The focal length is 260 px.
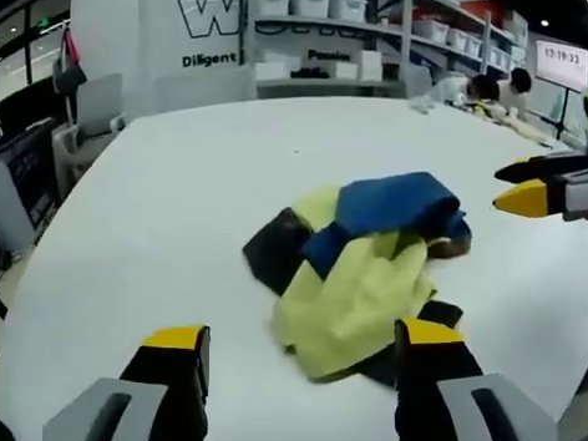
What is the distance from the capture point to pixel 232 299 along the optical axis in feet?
0.768

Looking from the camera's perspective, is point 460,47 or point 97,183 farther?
point 460,47

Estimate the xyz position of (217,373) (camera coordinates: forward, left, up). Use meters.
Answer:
(0.174, 0.059, -0.118)

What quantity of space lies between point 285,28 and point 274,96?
2.505 ft

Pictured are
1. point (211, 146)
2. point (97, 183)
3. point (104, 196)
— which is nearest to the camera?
point (104, 196)

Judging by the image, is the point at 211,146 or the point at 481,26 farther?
the point at 481,26

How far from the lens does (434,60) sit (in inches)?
109.61

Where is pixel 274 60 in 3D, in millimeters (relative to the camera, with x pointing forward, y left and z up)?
(1980, 172, 1377)

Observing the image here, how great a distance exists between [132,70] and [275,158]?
7.144ft

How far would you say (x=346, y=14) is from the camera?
173.8cm

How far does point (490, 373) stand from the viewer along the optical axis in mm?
153

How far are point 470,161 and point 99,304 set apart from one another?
0.740 metres

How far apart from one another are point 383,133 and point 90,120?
7.016 ft

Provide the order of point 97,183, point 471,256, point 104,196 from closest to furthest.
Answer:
1. point 471,256
2. point 104,196
3. point 97,183

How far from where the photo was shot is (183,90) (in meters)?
0.945

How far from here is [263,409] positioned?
152 mm

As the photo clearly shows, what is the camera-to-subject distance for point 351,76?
7.184 ft

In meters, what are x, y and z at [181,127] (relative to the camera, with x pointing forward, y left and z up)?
(0.691, 0.332, 0.268)

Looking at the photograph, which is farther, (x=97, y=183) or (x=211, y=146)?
(x=211, y=146)

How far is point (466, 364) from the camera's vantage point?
6.4 centimetres

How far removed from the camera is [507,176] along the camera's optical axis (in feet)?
0.631

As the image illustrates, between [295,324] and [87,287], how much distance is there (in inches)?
9.30

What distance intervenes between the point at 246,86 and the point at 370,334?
1.131 m
